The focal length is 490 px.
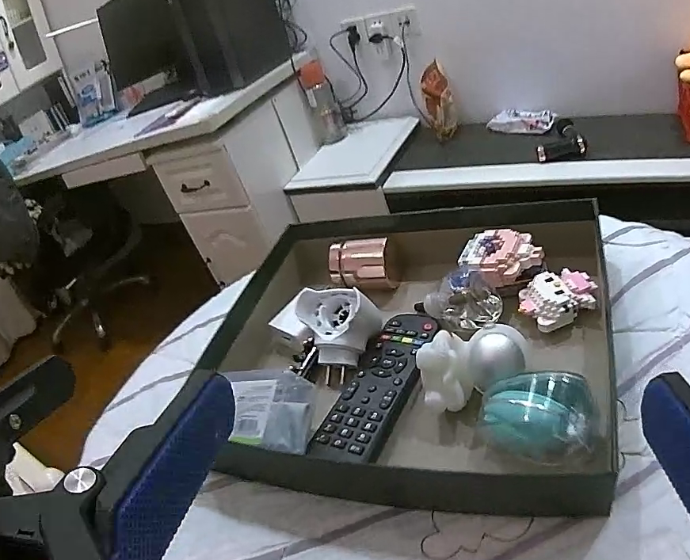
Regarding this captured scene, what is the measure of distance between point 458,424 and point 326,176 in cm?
113.0

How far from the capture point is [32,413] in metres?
0.15

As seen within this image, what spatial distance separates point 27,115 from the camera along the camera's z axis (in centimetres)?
203.9

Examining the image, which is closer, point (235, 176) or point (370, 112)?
point (235, 176)

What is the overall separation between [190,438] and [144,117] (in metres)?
1.70

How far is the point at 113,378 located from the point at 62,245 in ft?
1.79

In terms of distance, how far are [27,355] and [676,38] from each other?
2.92m

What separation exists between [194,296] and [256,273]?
1.61 metres

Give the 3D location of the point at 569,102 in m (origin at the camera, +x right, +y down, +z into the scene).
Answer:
(0.638, -0.512, 1.236)

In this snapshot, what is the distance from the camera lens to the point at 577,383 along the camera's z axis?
23.4cm

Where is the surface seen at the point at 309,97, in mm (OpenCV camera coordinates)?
(-123, -558, 1437)

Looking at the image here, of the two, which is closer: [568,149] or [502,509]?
[502,509]

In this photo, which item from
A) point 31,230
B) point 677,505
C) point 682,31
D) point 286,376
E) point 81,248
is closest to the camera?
point 677,505

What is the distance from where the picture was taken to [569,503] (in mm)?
209

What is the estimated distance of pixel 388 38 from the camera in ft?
4.39

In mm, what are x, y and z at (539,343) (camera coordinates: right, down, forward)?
(135, 46, 323)

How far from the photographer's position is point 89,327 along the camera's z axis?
204.1cm

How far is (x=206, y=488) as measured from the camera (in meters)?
0.32

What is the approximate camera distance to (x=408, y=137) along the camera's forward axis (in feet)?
4.66

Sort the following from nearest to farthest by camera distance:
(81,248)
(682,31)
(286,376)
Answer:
(286,376), (682,31), (81,248)

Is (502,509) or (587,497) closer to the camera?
(587,497)

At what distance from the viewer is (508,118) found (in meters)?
1.29

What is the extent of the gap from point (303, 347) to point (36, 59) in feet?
8.02
